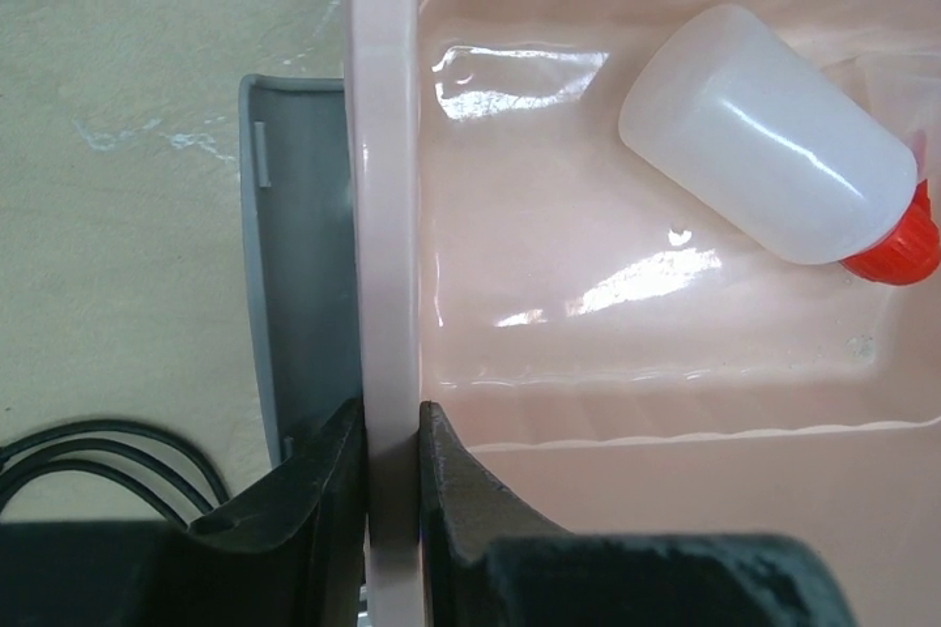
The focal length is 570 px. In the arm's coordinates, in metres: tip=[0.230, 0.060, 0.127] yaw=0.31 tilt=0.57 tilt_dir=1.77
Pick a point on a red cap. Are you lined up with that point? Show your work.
Red cap: at (902, 260)
Going straight down, the gripper lands at: (395, 409)
Gap right in the picture ≈ 0.204 m
Gap up in the picture ≈ 0.027 m
Picture right, in the arm's axes = (cos(yaw), sin(yaw)) = (cos(0.31), sin(0.31)) = (0.952, 0.305)
Picture up, in the arm's axes = (-sin(yaw), cos(yaw)) = (-0.305, 0.952)
Move = gap right * picture right + gap up * picture up = 0.204 * (0.952, 0.305) + 0.027 * (-0.305, 0.952) = (0.186, 0.088) m
Goal = tip + move = (0.230, 0.060) + (0.186, 0.088) = (0.416, 0.148) m
Length of the move = sqrt(0.186^2 + 0.088^2) = 0.206 m
Lined up (within 0.02 m)? 0.206 >= 0.02, so no
